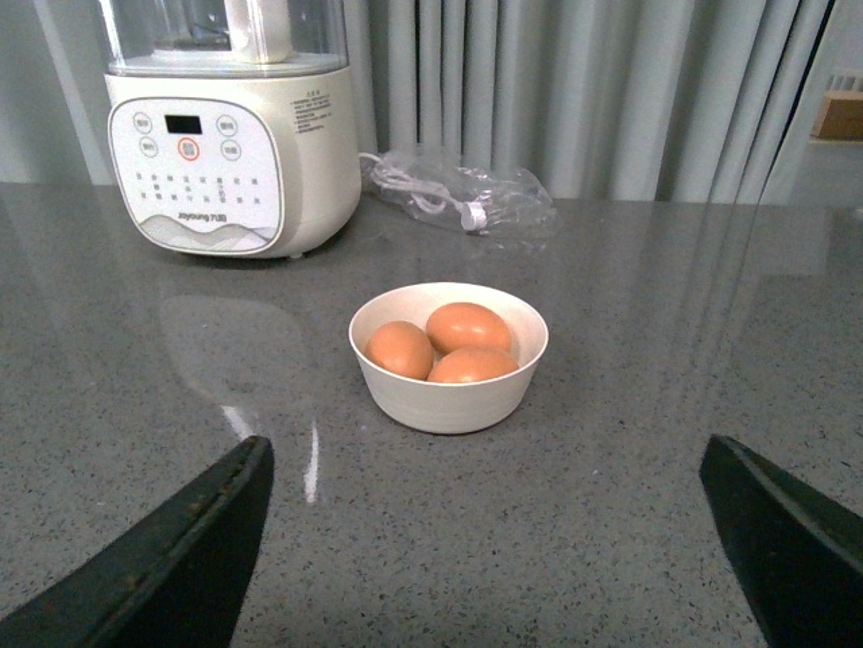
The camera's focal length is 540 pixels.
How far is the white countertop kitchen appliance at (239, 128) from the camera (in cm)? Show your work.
True span ~ 21.0 cm
Opposite edges: (108, 128), (353, 128)
Span in the image = 353 - 108 = 245 px
Depth = focal length * true span / span in the image = 540 * 21.0 / 245 = 46.3 cm
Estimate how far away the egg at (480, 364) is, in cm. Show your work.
True span ~ 4.7 cm
Opposite edges: (434, 364), (517, 364)
Span in the image = 517 - 434 = 83 px
Depth = focal length * true span / span in the image = 540 * 4.7 / 83 = 30.6 cm
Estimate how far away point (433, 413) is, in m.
0.293
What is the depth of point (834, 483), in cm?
28.3
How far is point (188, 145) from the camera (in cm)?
43.5
